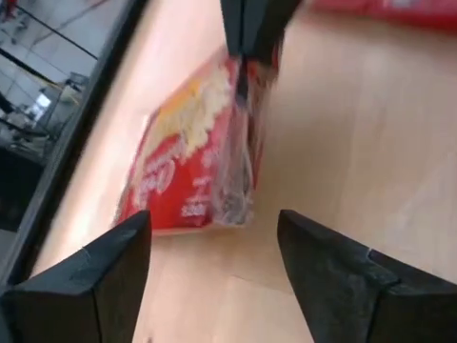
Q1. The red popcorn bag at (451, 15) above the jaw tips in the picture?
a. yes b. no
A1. a

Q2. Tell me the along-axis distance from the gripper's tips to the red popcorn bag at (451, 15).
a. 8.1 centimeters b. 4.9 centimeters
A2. b

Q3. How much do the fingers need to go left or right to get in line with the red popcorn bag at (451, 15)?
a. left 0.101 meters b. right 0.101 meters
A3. b

